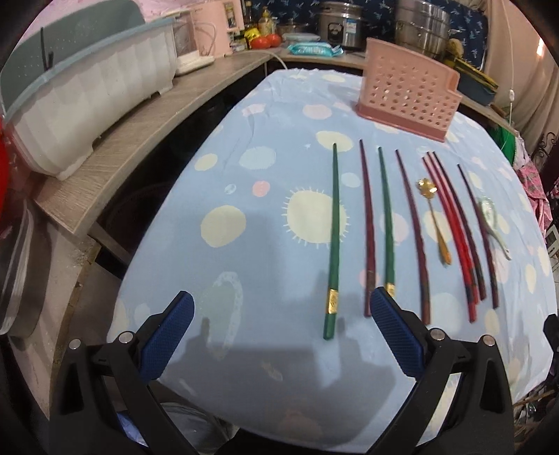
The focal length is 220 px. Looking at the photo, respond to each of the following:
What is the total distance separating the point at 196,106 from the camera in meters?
0.31

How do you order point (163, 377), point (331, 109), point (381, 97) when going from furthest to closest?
point (331, 109)
point (381, 97)
point (163, 377)

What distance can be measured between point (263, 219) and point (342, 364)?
0.15 m

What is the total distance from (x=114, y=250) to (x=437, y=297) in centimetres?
42.5

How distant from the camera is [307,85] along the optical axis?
402 mm

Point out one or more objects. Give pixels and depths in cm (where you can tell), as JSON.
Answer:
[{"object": "white dish-drainer tub", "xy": [91, 91]}, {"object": "white ceramic spoon", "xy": [494, 224]}, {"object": "gold spoon", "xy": [433, 217], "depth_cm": 20.4}, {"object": "wooden counter", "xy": [146, 133], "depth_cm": 24.6}, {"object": "pink perforated utensil holder", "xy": [407, 89], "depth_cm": 24.9}]

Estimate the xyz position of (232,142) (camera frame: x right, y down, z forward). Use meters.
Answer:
(-0.067, -0.120, 0.284)

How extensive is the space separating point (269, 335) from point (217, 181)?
17.6 centimetres

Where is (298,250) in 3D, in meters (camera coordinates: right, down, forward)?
(0.016, 0.020, 0.189)

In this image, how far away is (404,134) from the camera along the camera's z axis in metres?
0.30

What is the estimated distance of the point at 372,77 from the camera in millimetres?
257

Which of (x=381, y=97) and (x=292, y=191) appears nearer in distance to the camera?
(x=292, y=191)

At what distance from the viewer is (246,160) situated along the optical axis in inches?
10.15

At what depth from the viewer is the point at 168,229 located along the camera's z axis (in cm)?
20.7

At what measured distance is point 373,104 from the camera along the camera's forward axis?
0.30 metres

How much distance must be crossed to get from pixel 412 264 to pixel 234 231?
0.17 m

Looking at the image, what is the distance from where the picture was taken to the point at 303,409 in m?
0.11

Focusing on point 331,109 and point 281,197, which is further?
point 331,109
